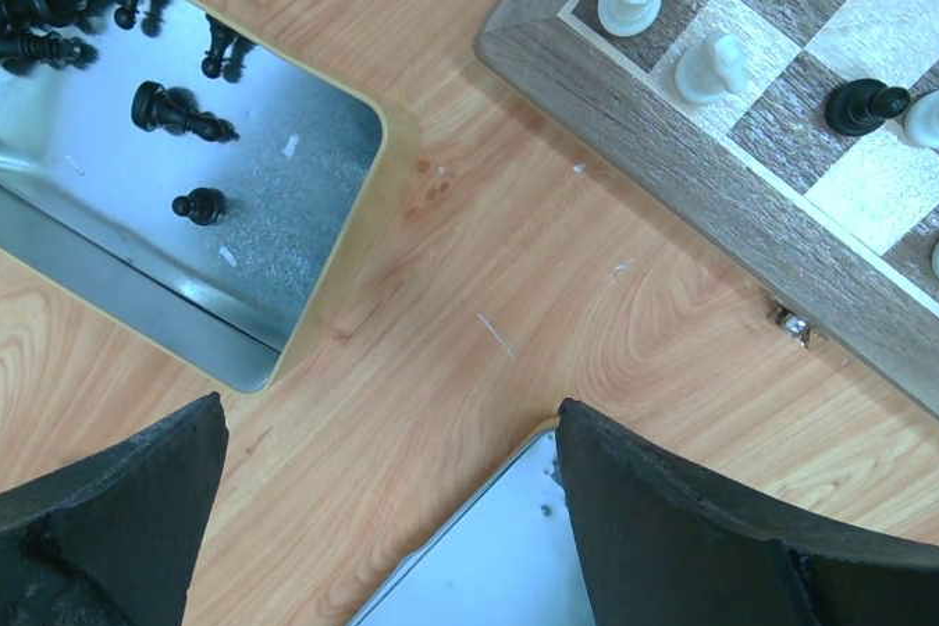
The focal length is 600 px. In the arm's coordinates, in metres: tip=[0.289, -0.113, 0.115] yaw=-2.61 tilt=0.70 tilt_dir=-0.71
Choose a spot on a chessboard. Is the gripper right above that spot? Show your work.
Chessboard: at (829, 207)
Spot straight below the gripper: (456, 325)
Gap right in the picture ≈ 0.118 m
Gap up in the picture ≈ 0.051 m
Picture right, in the arm's axes = (cos(yaw), sin(yaw)) = (cos(-2.61), sin(-2.61)) = (-0.862, -0.507)
Picture up, in the arm's axes = (-sin(yaw), cos(yaw)) = (0.507, -0.862)
Move = gap right × picture right + gap up × picture up = 0.118 × (-0.862, -0.507) + 0.051 × (0.507, -0.862) = (-0.076, -0.104) m
Target = tip + move = (0.289, -0.113) + (-0.076, -0.104) = (0.213, -0.217) m
Length of the move = √((-0.076)² + (-0.104)²) = 0.129 m
Lined up (within 0.02 m)? 0.129 ≥ 0.02, so no
